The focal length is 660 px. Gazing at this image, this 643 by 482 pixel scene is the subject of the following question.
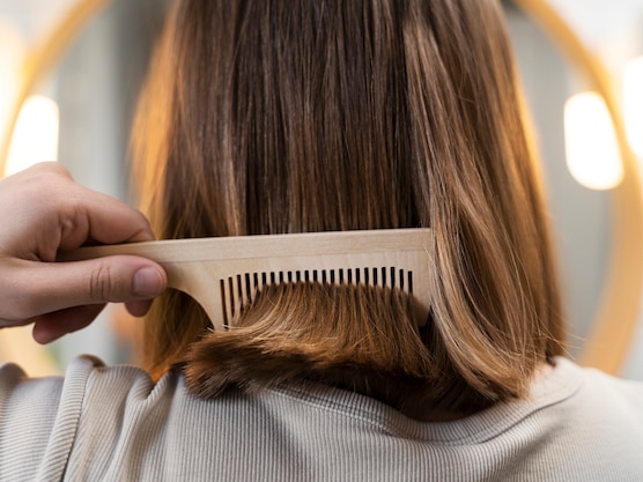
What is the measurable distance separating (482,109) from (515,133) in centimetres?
5

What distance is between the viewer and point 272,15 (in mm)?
439

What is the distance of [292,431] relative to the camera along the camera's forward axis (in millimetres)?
365

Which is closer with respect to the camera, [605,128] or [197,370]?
[197,370]

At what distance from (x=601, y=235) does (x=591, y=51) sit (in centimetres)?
21

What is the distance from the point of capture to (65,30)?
2.66 feet

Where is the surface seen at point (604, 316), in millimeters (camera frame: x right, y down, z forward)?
(318, 85, 740)

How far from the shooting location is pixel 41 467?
34 cm

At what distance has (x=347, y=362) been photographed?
361 mm

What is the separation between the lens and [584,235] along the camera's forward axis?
2.48 ft

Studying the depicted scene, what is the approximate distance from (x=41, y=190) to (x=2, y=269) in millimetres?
53

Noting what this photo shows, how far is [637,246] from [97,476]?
0.63 m

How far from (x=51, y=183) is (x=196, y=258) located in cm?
10

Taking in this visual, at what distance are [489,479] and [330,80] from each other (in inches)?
10.1

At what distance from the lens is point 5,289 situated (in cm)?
40

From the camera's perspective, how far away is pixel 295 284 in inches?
15.6

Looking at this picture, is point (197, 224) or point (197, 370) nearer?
point (197, 370)

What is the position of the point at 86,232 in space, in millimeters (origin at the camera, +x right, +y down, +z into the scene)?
(-151, -5, 425)

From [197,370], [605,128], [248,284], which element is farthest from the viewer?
[605,128]

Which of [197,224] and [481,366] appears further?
[197,224]

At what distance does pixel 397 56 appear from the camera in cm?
42

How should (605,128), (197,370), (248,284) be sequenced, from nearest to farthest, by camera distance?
(197,370)
(248,284)
(605,128)

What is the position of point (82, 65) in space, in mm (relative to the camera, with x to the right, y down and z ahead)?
(-295, -217, 816)
